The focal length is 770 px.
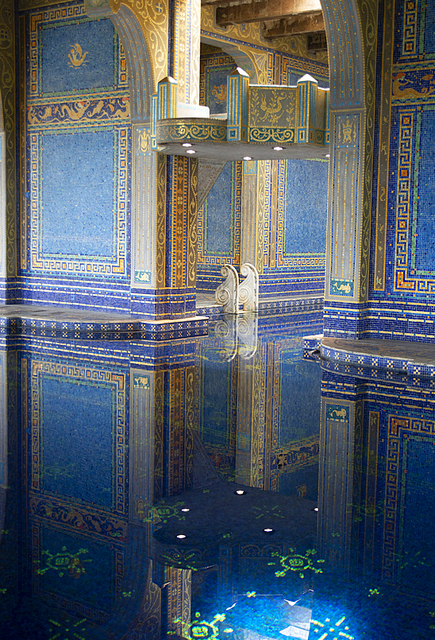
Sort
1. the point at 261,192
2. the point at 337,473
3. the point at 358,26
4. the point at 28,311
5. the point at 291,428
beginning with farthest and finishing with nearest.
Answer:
the point at 261,192
the point at 28,311
the point at 358,26
the point at 291,428
the point at 337,473

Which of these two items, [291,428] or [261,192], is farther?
[261,192]

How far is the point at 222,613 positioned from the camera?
95.9 inches

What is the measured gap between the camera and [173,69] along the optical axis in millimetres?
9207

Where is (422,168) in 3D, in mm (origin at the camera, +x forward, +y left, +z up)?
(7665, -2050, 1514)

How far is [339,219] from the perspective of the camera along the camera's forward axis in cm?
791

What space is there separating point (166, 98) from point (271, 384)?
410cm

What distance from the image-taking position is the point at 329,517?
11.0 feet

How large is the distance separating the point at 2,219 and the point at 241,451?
741cm

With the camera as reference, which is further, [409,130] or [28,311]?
[28,311]

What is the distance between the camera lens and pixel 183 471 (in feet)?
13.1

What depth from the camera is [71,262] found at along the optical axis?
10.5 meters

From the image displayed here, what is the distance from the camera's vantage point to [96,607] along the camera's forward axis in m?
2.44

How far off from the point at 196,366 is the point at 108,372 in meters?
0.89

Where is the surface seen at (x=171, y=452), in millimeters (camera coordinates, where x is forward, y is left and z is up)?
(4282, 260, -742)

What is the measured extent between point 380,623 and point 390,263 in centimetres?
586

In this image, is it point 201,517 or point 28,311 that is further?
point 28,311

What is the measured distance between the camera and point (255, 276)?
1197 cm

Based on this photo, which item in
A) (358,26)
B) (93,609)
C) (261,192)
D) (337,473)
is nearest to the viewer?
(93,609)

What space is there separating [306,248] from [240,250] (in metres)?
1.60

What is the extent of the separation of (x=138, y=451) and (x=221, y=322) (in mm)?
6632

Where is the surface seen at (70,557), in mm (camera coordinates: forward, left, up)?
(2833, 546, -880)

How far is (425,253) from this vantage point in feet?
25.2
